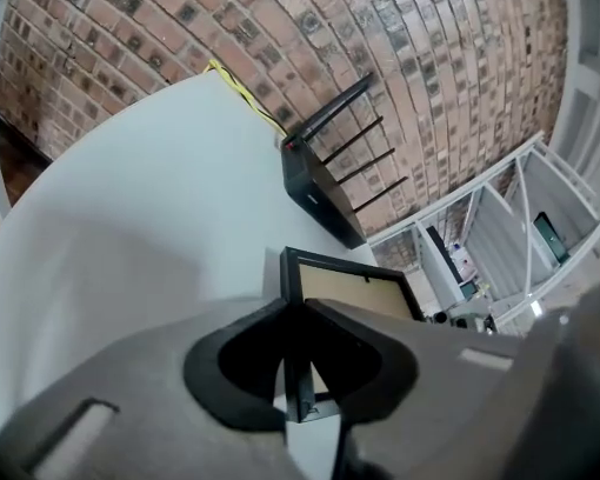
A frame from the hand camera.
Q: Tell me: the spot at pixel 227,307 or the spot at pixel 259,84, which is nearer the camera?
A: Pretty sure it's the spot at pixel 227,307.
Q: Tell me the distance between the camera and the spot at pixel 247,313.
A: It's about 4.4 inches away.
Q: Which would the camera see as farther away: the spot at pixel 237,164 or the spot at pixel 373,191?
A: the spot at pixel 373,191
Q: I need to know which is nearer the camera, the spot at pixel 401,255 or the spot at pixel 360,153.
A: The spot at pixel 360,153 is nearer the lens.
Q: How far is the spot at pixel 227,307 to the spot at pixel 373,191?
A: It comes to 28.0 inches.
